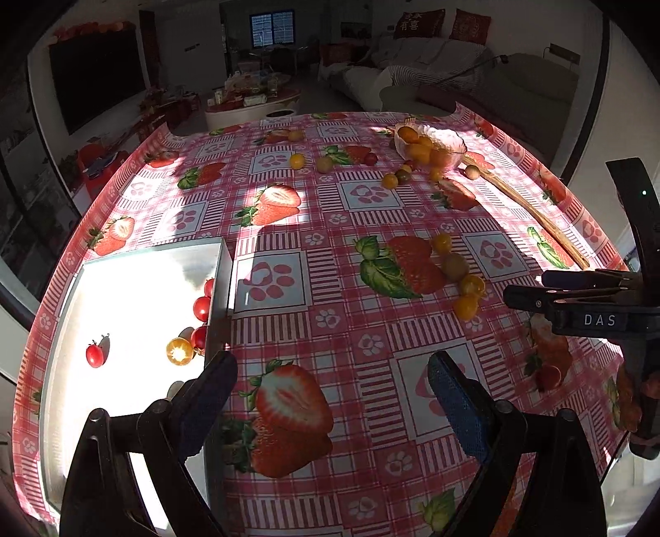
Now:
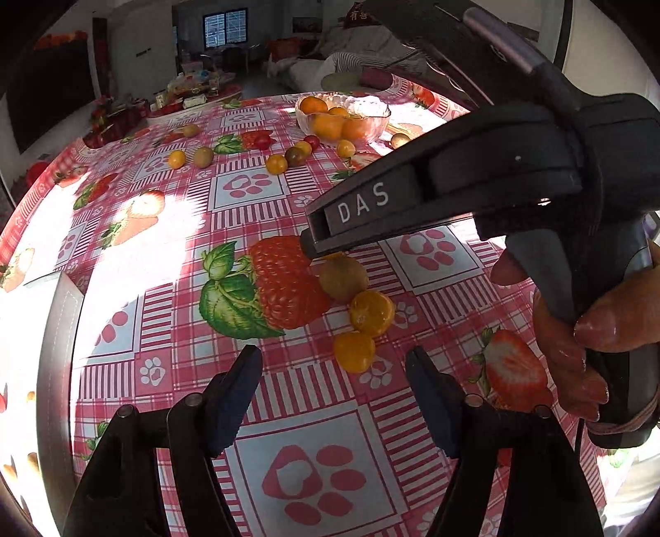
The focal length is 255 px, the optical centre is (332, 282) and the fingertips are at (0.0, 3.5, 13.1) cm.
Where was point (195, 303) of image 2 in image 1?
[357, 274]
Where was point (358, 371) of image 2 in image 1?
[466, 320]
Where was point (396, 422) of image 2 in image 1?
[486, 352]
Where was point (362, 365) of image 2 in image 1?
[471, 315]
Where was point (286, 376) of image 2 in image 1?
[426, 321]
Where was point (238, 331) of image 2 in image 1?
[393, 294]
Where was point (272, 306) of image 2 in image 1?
[412, 280]
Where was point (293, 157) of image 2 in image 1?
[402, 177]
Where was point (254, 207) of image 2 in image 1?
[382, 213]
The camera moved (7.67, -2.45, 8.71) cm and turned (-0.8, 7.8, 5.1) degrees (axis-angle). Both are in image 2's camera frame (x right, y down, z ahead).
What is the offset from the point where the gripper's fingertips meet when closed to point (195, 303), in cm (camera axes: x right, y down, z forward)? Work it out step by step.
Match in image 1: (357, 274)
Lens distortion: too large to triangulate
Estimated depth ≈ 14.5 cm
Right of the camera ≈ -8.7 cm
Down from the camera ≈ 1.3 cm
Offset = (right, down, depth) − fingertips = (-8.7, 1.3, 14.5) − (0.0, 3.5, 13.1) = (-8.7, -2.2, 1.4) cm
If I closed now, would that point be between the fingertips? no
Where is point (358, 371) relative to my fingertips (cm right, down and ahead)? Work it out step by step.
Match in image 1: (466, 320)
Lens distortion: too large to triangulate
Estimated depth ≈ 11.8 cm
Right of the camera ≈ 1.3 cm
Down from the camera ≈ 4.3 cm
Offset = (right, down, depth) − fingertips = (1.3, 4.3, 11.8) − (0.0, 3.5, 13.1) = (1.3, 0.8, -1.3) cm
If I closed now, would that point be between the fingertips? yes
